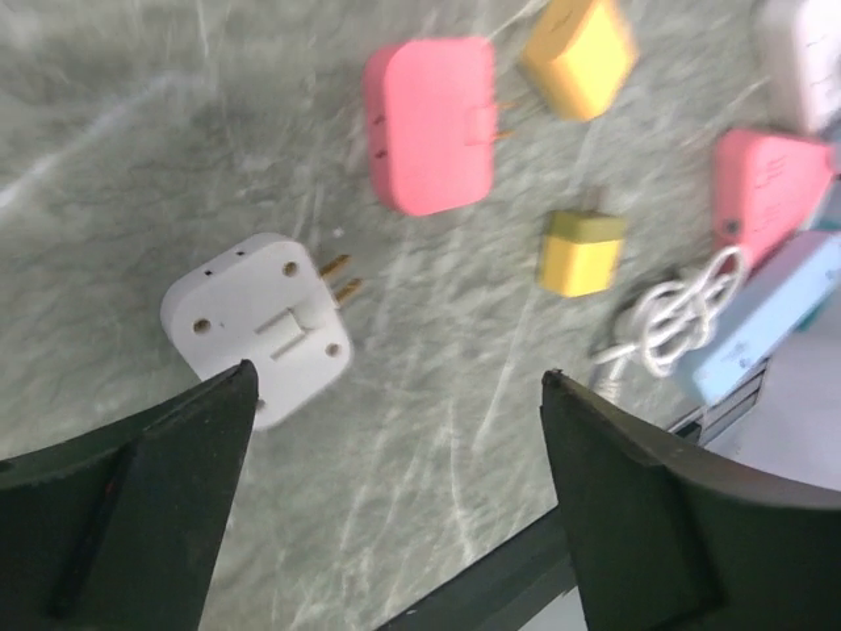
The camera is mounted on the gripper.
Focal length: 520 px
I'd like to know the width of the white plug adapter near <259, 321>. -> roughly 2.2 inches
For this image, determine the depth of the white plug adapter near <259, 321>. -> About 7.2 inches.
Depth of the pink plug near <430, 122> from the viewer? -> It's 7.8 inches away.
